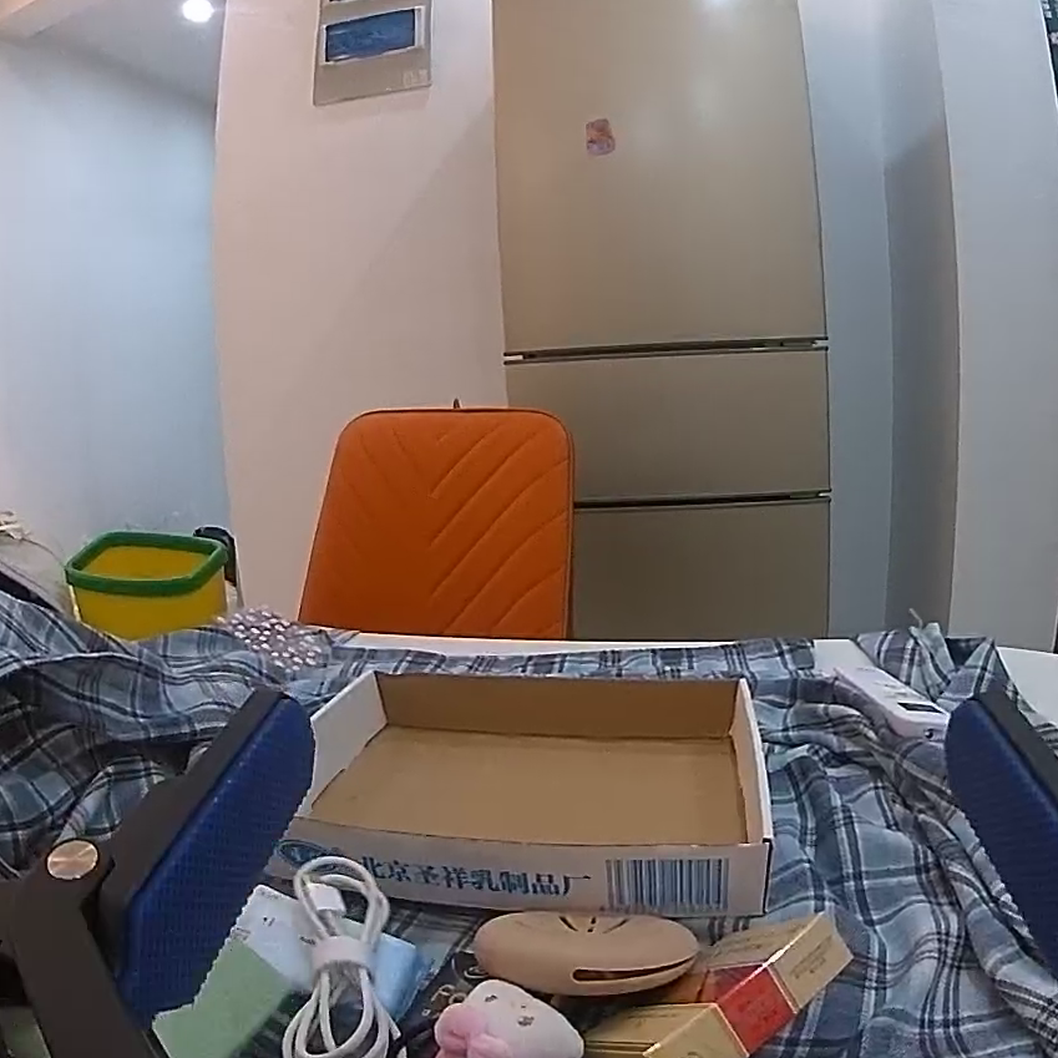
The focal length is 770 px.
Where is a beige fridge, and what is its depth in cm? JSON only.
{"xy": [662, 272], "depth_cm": 118.5}
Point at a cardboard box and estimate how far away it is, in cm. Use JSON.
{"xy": [467, 789], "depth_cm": 39.8}
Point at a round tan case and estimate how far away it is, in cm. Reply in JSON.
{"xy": [551, 952], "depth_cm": 21.9}
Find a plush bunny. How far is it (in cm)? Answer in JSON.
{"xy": [495, 1037], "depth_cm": 18.0}
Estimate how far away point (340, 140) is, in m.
1.69
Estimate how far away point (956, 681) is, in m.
0.47
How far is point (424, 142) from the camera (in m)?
1.68
